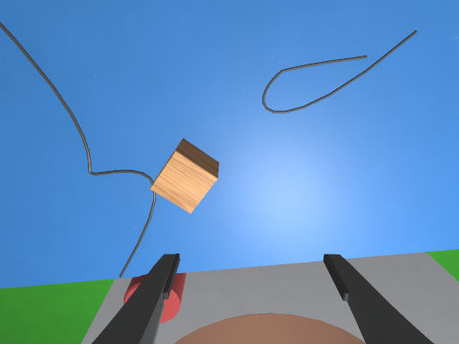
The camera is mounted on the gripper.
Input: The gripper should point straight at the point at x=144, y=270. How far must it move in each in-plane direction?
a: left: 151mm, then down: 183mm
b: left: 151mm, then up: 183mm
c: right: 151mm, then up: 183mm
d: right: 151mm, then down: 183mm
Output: a
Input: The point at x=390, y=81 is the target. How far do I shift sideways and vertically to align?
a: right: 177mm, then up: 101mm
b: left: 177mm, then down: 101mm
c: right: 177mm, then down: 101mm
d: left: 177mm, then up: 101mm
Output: a
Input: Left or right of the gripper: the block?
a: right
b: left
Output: b
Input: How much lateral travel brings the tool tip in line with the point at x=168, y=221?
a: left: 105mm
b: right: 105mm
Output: a
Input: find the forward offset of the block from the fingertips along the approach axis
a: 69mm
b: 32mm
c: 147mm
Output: c
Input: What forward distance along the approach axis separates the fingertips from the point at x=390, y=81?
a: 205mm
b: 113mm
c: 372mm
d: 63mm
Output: a
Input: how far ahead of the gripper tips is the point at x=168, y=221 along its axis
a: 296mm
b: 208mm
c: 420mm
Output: b
